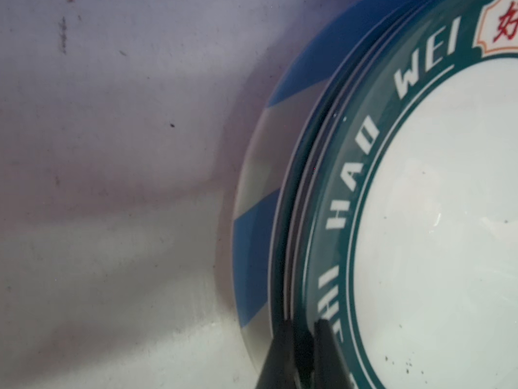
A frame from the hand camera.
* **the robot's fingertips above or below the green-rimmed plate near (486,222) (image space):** below
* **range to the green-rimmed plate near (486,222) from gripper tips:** 9.4 centimeters
